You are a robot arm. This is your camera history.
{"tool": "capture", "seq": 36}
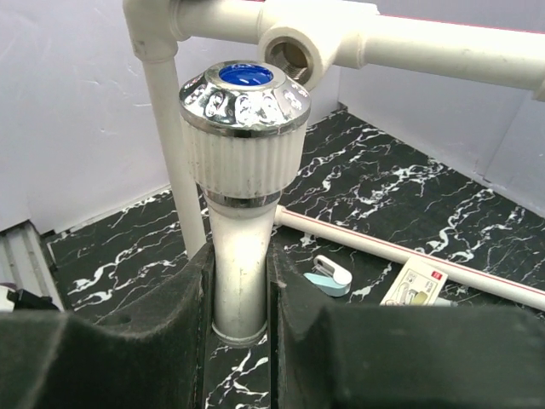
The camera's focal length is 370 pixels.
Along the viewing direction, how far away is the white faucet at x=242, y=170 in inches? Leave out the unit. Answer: 3.9
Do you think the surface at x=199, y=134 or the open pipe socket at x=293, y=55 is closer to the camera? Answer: surface at x=199, y=134
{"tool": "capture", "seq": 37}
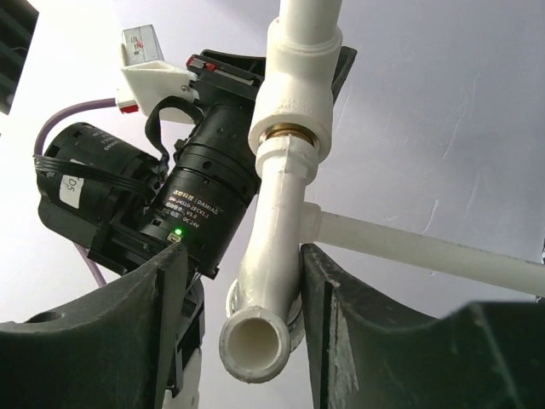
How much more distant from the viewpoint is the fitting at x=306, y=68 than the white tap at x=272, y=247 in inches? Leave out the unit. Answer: 1.2
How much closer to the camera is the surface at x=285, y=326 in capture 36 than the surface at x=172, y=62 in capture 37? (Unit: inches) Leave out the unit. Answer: 23.7
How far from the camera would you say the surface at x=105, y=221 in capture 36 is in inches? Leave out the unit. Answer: 25.2
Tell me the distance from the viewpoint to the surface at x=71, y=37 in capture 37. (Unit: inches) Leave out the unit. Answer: 27.1
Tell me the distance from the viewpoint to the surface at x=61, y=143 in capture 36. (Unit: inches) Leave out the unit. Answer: 23.3
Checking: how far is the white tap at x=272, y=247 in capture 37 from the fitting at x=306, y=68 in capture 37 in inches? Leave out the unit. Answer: 3.2
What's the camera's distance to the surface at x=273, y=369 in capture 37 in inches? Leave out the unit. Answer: 4.4
